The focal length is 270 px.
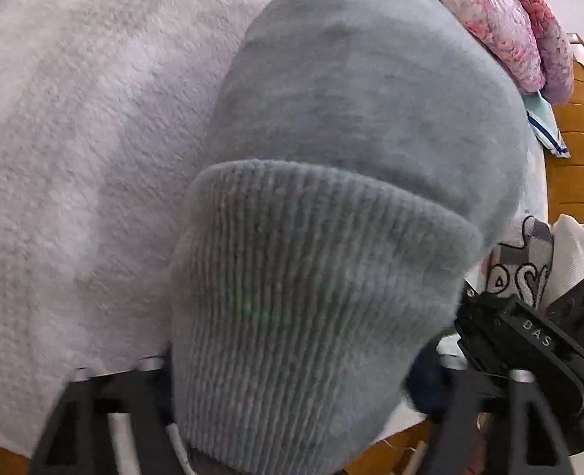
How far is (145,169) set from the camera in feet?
0.36

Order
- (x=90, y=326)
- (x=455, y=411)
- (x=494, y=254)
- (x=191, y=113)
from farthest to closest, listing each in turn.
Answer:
(x=494, y=254) → (x=191, y=113) → (x=90, y=326) → (x=455, y=411)

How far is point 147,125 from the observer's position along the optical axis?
10.7cm

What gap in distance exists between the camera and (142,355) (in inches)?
4.25

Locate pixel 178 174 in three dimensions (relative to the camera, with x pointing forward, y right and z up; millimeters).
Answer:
(117, -55, 31)

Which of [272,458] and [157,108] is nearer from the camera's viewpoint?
[272,458]

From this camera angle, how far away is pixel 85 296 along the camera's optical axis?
0.10 metres

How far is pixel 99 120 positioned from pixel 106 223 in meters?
0.05

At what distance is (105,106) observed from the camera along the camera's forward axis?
9.5 centimetres

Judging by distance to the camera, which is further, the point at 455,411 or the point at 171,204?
the point at 171,204

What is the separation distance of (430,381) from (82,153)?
0.17m

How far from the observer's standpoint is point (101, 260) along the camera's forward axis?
100 mm

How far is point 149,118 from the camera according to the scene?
0.352 feet

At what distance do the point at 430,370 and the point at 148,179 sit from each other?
0.453 ft

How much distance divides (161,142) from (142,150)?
1.0 centimetres

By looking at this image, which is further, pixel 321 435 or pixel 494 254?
pixel 494 254

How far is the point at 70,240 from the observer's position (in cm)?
9.1

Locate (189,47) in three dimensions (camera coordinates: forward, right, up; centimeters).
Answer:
(11.3, -5.8, 10.7)

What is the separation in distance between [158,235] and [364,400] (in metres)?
0.11

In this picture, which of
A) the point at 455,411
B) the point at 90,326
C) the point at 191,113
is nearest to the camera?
the point at 455,411

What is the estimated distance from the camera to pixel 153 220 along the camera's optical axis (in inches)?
4.42

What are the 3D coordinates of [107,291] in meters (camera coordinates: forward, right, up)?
(0.101, -0.087, -0.024)

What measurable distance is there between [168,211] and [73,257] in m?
0.05
